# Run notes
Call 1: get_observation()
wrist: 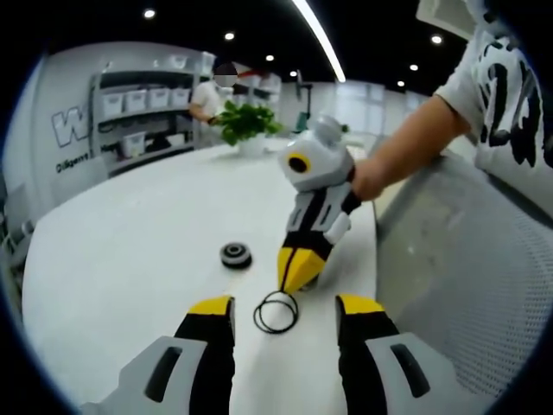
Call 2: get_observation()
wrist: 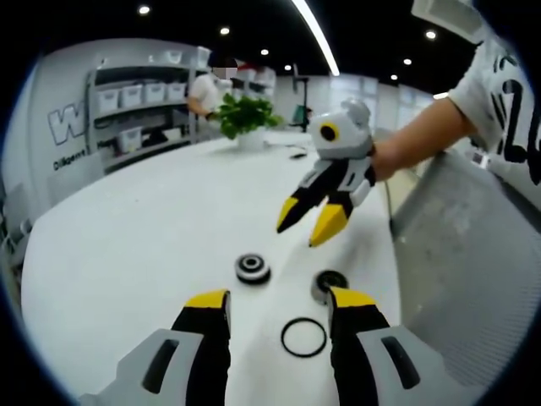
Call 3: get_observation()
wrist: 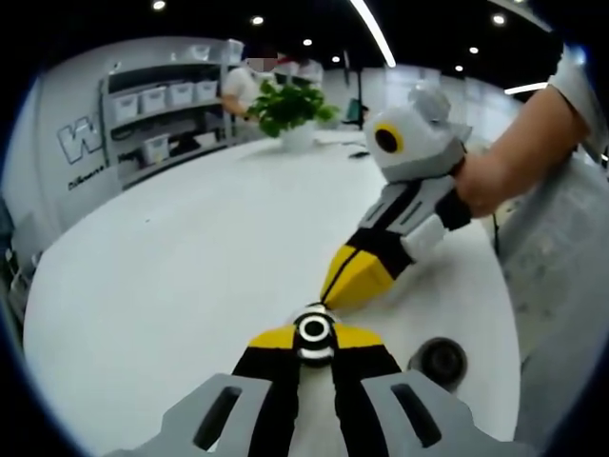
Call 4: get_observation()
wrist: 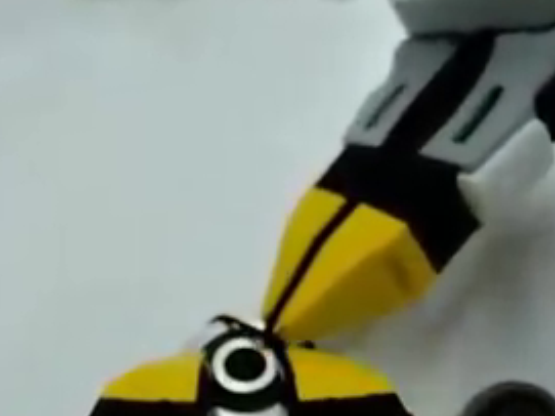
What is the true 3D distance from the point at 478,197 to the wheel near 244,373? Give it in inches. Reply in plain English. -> About 3.4 inches, straight-line.
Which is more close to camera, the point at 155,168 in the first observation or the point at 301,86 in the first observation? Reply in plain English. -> the point at 155,168 in the first observation
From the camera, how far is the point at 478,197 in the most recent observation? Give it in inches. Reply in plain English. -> Roughly 4.4 inches.
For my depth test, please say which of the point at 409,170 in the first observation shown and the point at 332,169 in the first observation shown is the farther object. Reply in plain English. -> The point at 409,170 in the first observation shown, it's more distant.
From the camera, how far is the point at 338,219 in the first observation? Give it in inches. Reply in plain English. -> The depth is 6.9 inches.
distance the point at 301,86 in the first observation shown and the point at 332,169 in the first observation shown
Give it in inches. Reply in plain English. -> That's roughly 91.4 inches.
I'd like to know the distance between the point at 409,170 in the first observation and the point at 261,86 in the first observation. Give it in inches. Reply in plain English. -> Roughly 171.9 inches in a straight line.
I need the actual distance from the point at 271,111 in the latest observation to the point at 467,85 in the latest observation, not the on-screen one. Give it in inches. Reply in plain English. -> Somewhere around 6.8 inches.
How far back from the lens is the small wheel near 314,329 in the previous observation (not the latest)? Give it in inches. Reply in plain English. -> Close to 4.6 inches.
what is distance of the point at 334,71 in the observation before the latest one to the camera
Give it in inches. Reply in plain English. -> I'd estimate 154.6 inches.
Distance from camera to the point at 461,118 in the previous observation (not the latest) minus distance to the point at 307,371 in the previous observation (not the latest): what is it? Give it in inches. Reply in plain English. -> 122.9 inches farther.
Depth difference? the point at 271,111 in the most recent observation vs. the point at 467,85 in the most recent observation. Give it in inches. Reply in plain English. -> Around 6.1 inches, I think.
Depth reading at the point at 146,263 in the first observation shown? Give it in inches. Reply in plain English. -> I'd estimate 8.5 inches.
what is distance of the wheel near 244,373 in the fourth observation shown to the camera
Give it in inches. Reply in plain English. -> The wheel near 244,373 in the fourth observation shown sits about 5.1 inches away.
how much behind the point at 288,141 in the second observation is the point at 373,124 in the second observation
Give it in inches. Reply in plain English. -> The gap is 117.7 inches.
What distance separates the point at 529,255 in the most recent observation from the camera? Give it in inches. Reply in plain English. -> Around 7.3 inches.
